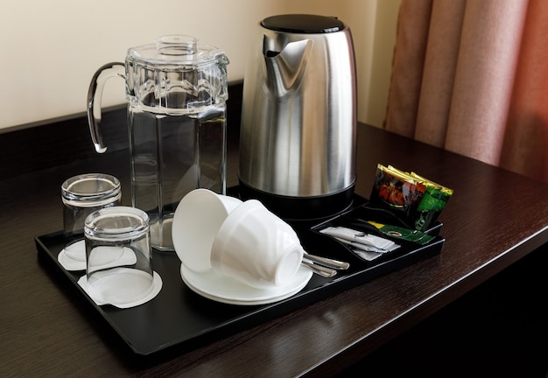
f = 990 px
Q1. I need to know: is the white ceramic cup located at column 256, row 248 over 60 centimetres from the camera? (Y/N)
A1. Y.

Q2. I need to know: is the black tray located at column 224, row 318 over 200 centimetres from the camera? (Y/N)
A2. N.

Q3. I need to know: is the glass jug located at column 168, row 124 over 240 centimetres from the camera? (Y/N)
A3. N.

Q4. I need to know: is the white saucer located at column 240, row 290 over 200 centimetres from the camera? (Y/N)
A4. N.

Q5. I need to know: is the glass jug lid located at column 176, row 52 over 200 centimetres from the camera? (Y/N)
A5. N.

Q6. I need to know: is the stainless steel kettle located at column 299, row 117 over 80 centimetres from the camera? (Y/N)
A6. Y.

